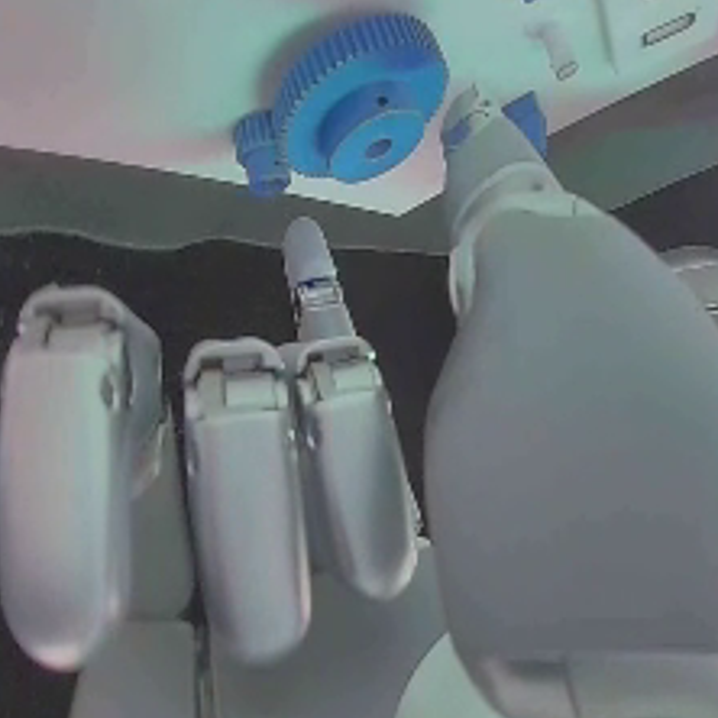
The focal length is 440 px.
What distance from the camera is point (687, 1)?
0.367 ft

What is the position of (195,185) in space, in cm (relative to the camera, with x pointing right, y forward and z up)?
(-7.7, 19.1, 6.2)

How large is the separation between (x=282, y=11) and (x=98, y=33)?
0.051 metres

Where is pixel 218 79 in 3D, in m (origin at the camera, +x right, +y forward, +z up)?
(-0.048, 0.127, 0.070)

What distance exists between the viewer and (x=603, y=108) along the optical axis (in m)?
0.211

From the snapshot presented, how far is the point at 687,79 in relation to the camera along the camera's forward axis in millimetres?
189

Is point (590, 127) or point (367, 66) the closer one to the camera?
point (367, 66)

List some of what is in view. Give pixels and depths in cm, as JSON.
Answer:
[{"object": "gear", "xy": [357, 101], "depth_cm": 12.4}]

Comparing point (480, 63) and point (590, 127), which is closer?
point (480, 63)

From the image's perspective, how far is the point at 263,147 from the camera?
5.74 inches

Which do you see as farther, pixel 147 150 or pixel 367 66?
pixel 147 150

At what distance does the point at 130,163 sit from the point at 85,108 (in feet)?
0.125

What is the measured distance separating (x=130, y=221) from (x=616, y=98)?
26.9 cm

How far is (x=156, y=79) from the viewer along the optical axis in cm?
11.8

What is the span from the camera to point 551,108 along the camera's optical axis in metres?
0.200

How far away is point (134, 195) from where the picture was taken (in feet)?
0.595

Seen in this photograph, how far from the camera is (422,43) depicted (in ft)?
0.390

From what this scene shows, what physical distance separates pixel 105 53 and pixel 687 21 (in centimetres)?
21.3
